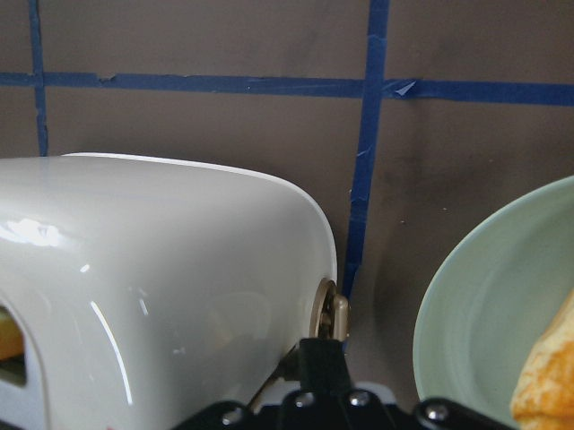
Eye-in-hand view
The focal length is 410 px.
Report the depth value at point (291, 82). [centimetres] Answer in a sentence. Relative to the camera, point (291, 82) sits at a depth of 24.1 centimetres.
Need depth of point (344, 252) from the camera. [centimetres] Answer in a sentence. Relative to the camera, point (344, 252) sits at a depth of 25.1 centimetres.
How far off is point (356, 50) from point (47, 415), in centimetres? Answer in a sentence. The segment joining point (47, 415) and point (356, 50) has a length of 21.0 centimetres.
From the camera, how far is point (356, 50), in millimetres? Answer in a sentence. The depth of point (356, 50) is 225 millimetres.
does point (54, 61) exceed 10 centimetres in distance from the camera Yes.
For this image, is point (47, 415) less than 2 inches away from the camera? No.
